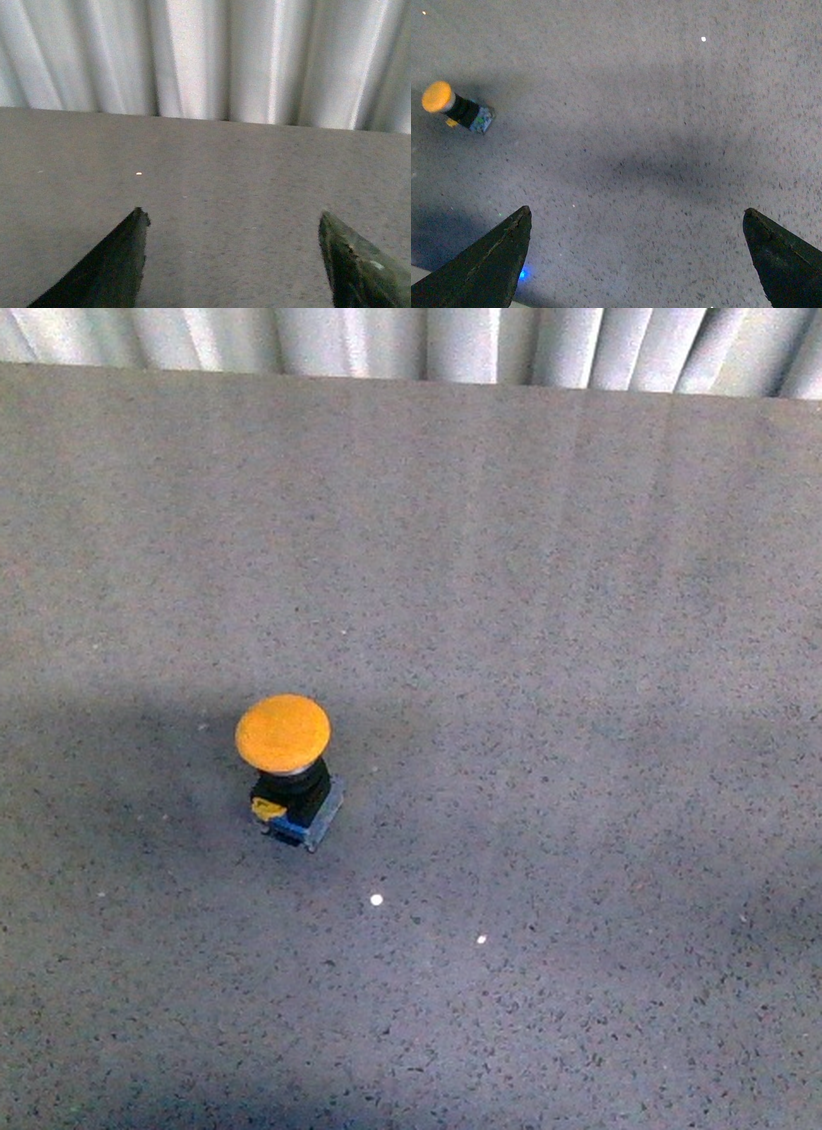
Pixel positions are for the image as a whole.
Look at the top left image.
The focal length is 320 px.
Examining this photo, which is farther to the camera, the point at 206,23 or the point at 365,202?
the point at 206,23

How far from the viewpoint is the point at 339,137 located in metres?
0.56

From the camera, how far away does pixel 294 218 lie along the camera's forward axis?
0.40 meters

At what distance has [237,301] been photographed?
0.997ft

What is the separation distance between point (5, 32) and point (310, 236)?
585 mm

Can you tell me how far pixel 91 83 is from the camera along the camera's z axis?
60.2 cm

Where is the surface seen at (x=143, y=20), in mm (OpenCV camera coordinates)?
(-101, -218, 518)

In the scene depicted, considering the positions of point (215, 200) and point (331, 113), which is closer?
point (215, 200)

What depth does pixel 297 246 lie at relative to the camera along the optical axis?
35.9cm

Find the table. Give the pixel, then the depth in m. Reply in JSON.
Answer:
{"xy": [186, 172], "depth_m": 0.475}

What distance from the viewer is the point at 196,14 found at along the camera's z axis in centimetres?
49.1

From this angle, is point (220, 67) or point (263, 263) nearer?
point (263, 263)

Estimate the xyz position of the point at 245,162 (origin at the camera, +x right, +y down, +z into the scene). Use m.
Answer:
(0.062, 0.014, 0.496)

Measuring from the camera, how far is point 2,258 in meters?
0.35

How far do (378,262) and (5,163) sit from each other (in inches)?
21.87

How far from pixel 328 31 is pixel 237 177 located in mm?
256

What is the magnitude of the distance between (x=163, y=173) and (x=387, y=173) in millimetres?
329

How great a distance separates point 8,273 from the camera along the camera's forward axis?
1.091 ft
